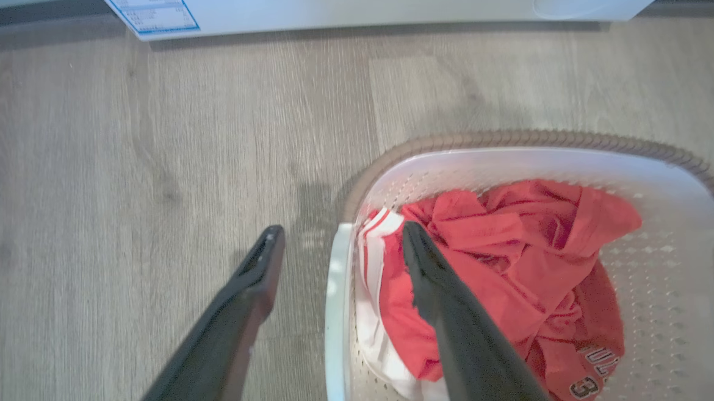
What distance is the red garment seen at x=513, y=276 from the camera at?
Around 10.5 inches
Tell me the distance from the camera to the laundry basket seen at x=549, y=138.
Around 8.3 inches
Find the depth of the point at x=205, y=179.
Around 13.0 inches
